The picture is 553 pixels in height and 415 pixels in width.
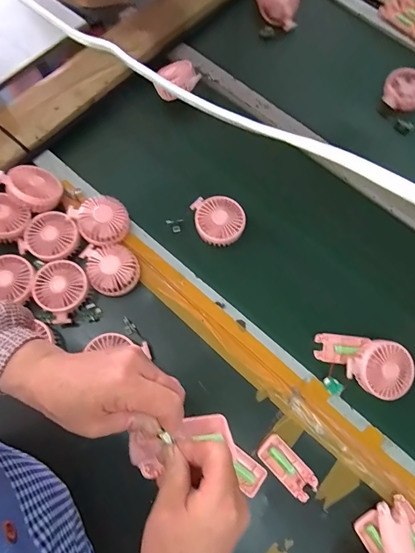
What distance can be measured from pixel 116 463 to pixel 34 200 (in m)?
0.479

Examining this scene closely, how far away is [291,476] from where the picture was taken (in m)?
0.579

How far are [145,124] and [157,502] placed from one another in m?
0.775

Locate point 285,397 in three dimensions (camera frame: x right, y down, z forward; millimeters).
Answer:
(132, 205, 626)

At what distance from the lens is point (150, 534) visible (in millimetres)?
242

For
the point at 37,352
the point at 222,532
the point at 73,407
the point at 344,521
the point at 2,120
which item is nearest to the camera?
the point at 222,532

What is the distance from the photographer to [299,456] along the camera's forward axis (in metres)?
0.581

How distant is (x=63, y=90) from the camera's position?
30.35 inches

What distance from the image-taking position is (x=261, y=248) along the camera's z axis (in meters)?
0.839

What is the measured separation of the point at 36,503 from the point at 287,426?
1.319 feet

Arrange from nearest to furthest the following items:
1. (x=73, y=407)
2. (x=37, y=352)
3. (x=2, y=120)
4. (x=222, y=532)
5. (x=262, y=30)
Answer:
(x=222, y=532), (x=73, y=407), (x=37, y=352), (x=2, y=120), (x=262, y=30)

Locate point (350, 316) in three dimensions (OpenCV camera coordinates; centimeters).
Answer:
(30.6, 8.6, 79.1)

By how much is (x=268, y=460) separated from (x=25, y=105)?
0.816 metres

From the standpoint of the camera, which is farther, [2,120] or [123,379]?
[2,120]

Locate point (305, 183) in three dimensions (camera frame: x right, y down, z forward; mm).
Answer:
(219, -209, 829)

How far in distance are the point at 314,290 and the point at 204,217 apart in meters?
0.314

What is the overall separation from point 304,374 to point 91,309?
0.383m

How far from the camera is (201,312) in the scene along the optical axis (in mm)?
651

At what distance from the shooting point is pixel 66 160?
2.662 ft

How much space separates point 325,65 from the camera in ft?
3.001

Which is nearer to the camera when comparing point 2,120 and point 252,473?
point 252,473

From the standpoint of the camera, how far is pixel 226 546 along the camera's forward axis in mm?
234

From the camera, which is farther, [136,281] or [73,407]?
[136,281]
